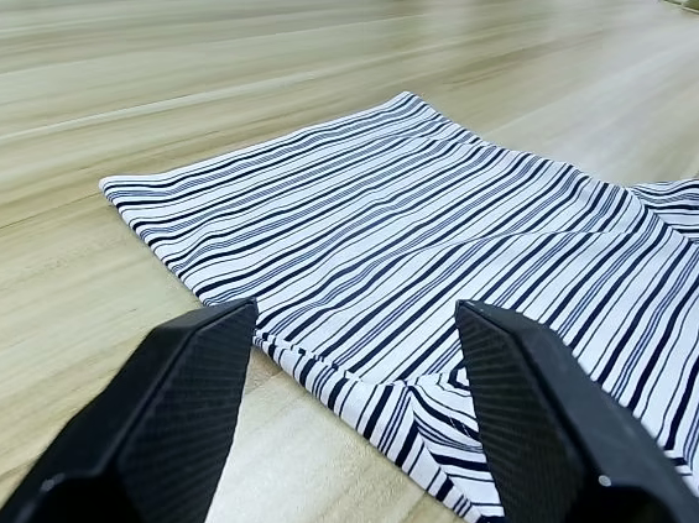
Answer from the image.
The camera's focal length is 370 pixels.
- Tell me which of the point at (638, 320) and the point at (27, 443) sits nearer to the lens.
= point at (27, 443)
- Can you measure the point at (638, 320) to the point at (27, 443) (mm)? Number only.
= 314
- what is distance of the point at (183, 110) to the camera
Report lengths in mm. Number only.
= 361
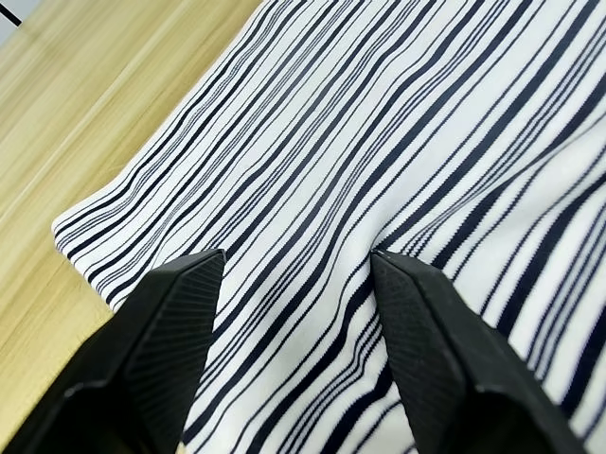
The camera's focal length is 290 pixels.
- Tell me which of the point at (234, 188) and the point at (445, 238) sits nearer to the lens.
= point at (445, 238)
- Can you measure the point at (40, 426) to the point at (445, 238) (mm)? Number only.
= 103
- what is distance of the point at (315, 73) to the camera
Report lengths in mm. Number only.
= 152
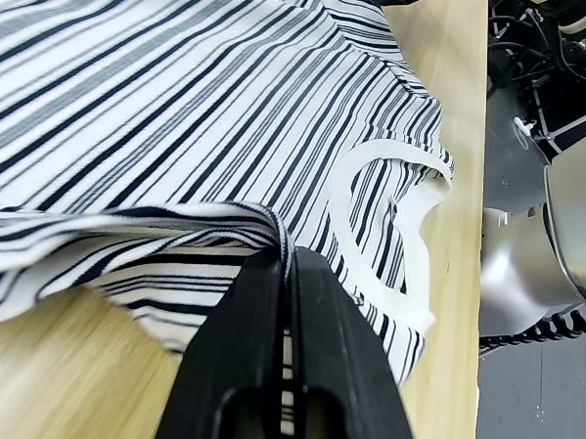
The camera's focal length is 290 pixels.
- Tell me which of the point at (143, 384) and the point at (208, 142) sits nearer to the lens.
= point at (143, 384)
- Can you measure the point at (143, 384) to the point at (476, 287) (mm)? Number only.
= 242
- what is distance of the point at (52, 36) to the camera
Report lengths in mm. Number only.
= 133
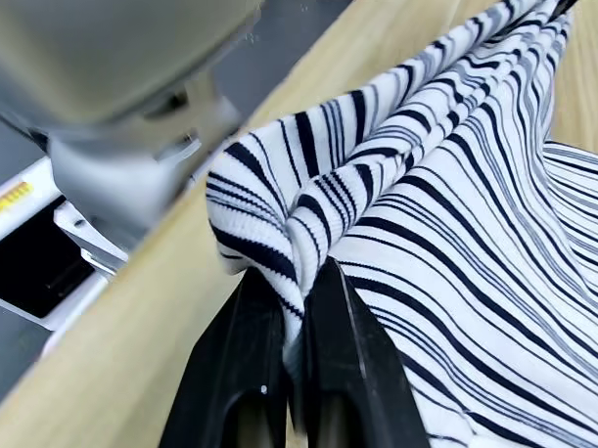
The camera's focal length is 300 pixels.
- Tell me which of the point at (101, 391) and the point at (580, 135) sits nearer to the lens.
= point at (101, 391)
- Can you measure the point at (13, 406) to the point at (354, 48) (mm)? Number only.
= 317
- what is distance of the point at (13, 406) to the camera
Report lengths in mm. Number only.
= 107
